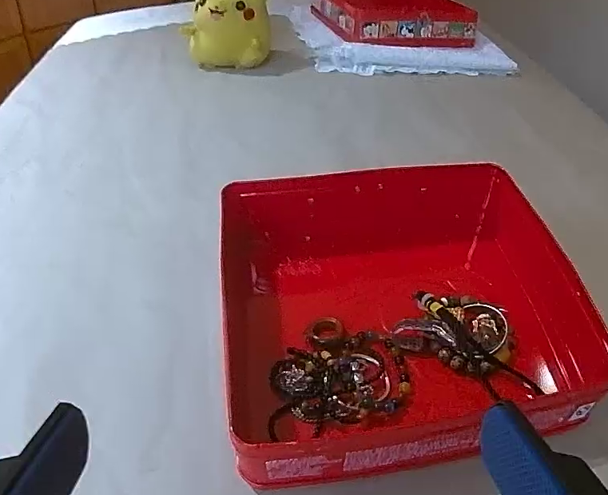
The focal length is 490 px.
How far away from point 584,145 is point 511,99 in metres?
0.14

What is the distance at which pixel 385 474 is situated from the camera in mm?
281

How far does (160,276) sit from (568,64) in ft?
5.16

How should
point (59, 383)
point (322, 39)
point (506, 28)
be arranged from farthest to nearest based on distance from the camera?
point (506, 28) > point (322, 39) > point (59, 383)

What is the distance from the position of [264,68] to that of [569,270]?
571 millimetres

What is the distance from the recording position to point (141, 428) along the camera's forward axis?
0.30 metres

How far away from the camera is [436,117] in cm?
62.0

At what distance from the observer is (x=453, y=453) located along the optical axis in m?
0.28

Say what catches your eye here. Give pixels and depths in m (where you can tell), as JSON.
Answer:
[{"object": "open red tin", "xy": [555, 249], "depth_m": 0.339}, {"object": "ring", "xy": [504, 329]}, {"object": "yellow plush toy", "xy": [229, 21], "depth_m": 0.658}, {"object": "white cloth", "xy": [411, 61], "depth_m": 0.726}, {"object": "red lid", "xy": [391, 13], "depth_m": 0.728}]

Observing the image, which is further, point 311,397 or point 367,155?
point 367,155

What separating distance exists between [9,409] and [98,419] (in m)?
0.08

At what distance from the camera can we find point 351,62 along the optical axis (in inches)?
28.66

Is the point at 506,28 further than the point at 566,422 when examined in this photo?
Yes

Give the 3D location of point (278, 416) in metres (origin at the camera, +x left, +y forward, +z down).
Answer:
(0.017, 0.315, 0.113)

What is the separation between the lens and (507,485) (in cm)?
9.6

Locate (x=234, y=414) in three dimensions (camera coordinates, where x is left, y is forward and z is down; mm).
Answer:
(38, 257, 92)

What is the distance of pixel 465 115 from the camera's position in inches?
24.70

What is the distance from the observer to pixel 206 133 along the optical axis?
0.58m
